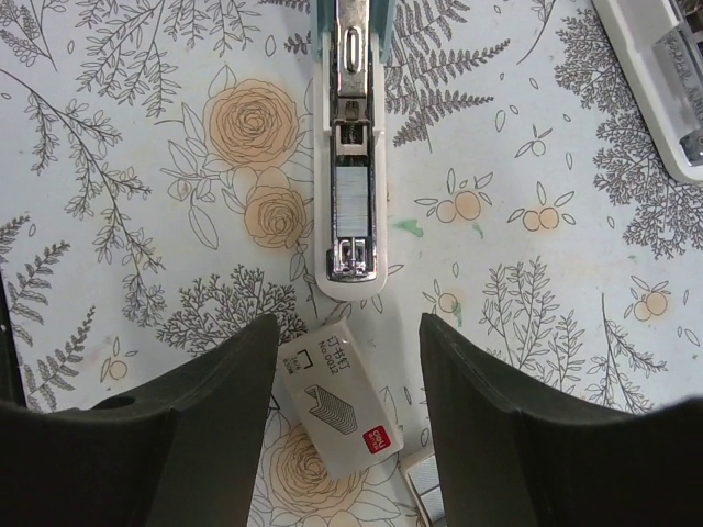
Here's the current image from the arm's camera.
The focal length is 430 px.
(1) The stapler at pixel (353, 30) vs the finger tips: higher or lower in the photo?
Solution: Higher.
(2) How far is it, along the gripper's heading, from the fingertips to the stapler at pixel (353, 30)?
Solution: ~3.0in.
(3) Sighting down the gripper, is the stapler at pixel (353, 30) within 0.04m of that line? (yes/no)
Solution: No.
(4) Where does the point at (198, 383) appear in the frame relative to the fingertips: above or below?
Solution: Below.
